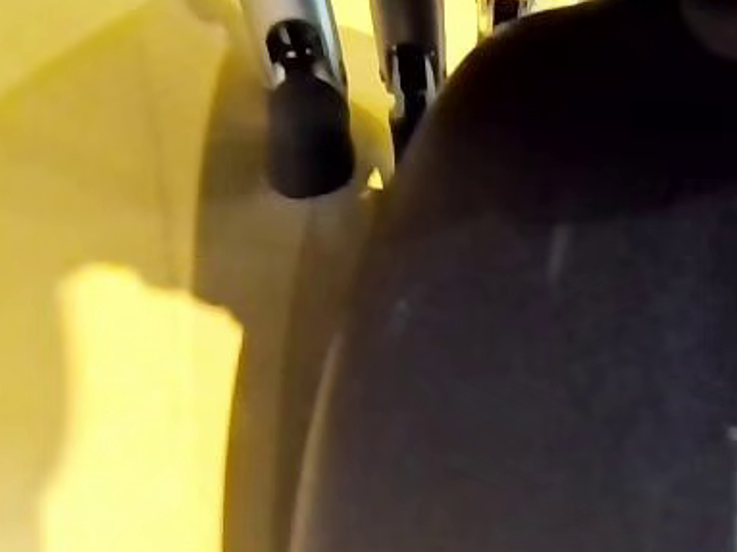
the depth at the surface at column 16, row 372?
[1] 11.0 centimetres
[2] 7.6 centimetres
2
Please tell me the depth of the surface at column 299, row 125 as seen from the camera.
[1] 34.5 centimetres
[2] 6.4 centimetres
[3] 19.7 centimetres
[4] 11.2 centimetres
4
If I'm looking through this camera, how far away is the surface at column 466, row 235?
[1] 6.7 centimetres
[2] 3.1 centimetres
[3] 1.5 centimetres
1
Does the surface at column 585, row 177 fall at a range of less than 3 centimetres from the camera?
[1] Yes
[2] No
2
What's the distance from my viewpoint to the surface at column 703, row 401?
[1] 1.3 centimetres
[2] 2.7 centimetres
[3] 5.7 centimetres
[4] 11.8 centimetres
3
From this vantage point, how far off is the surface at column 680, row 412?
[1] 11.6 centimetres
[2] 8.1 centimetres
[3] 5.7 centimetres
3
